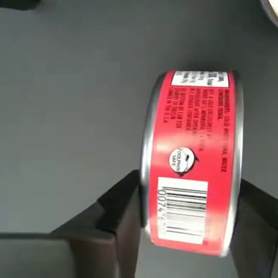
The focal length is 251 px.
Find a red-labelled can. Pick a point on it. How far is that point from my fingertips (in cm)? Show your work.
Where the fingertips would meet: pixel (181, 185), depth ≈ 11.0 cm
Red-labelled can: pixel (192, 154), depth ≈ 8.2 cm
Ahead = object depth - fingertip depth = 8.2 - 11.0 = -2.8 cm
Right of the fingertips ≈ 0.1 cm
Down from the fingertips ≈ -1.5 cm
Straight-line distance = sqrt(ahead^2 + right^2 + down^2) = sqrt((-2.8)^2 + 0.1^2 + (-1.5)^2) = 3.2 cm
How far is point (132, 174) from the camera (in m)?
0.10
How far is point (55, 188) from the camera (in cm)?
19.9
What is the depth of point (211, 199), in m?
0.08
